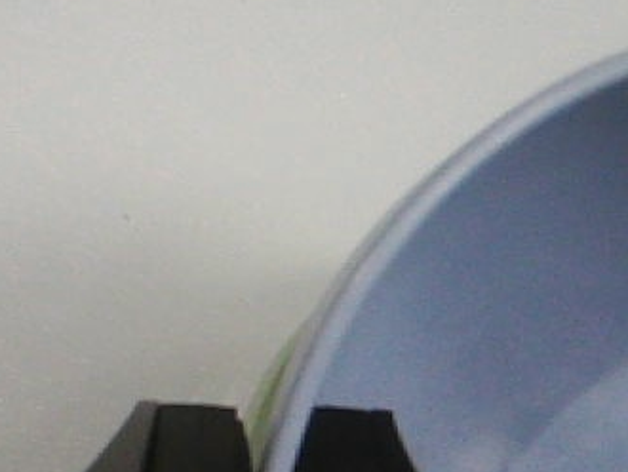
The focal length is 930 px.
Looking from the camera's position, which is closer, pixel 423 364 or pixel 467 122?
pixel 423 364

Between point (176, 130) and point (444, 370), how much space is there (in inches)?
6.47

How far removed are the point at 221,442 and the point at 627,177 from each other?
8.6 cm

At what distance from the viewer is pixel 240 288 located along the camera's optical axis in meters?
0.294

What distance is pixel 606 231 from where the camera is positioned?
162 mm

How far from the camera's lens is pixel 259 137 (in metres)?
0.307

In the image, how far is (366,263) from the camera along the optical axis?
0.150 metres

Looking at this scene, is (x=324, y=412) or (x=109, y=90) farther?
(x=109, y=90)

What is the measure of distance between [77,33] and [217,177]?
0.066 metres

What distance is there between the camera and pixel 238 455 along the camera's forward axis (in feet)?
0.341

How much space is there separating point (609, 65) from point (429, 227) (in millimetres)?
35

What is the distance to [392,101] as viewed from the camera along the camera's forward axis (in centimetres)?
31.8

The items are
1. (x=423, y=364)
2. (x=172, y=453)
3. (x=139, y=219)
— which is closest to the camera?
(x=172, y=453)

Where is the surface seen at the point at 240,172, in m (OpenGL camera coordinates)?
(-0.024, 0.021, -0.303)

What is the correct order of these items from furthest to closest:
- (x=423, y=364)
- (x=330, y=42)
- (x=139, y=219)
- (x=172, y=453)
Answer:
1. (x=330, y=42)
2. (x=139, y=219)
3. (x=423, y=364)
4. (x=172, y=453)

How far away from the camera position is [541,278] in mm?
164

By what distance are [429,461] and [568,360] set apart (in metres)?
0.032

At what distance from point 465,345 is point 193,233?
14.7 centimetres

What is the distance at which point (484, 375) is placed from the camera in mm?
169

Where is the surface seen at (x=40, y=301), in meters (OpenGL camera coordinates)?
(-0.084, -0.020, -0.283)

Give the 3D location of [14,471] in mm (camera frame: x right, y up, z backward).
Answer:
(-88, -69, -270)

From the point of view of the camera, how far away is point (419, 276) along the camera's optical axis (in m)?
0.153
